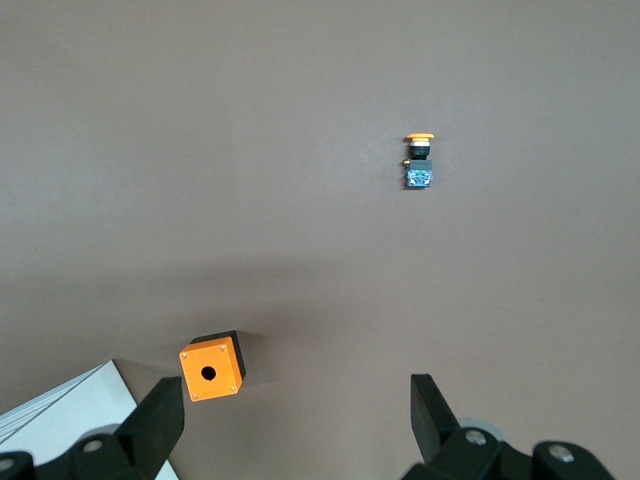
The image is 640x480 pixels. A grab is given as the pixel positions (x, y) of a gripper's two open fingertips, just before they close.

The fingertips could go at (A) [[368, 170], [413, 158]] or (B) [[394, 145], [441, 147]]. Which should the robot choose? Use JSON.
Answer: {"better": "B", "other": "finger_hits_object"}

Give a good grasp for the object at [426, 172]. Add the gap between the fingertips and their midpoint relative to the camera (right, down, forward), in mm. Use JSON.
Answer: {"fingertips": [[396, 161], [434, 161]], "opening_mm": 56, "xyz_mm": [139, -120, 579]}

